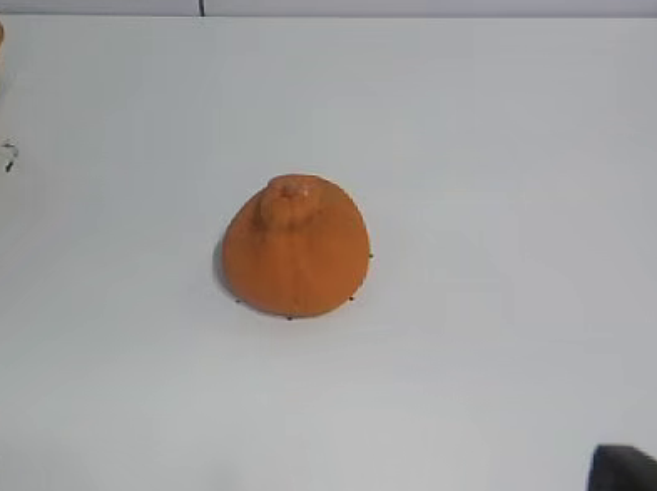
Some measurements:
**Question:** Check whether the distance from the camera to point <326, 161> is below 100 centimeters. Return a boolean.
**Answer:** true

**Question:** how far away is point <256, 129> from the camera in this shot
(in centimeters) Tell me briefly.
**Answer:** The camera is separated from point <256, 129> by 59.1 centimeters.

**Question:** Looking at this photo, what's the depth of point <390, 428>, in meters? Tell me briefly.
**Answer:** Relative to the camera, point <390, 428> sits at a depth of 0.414 meters.

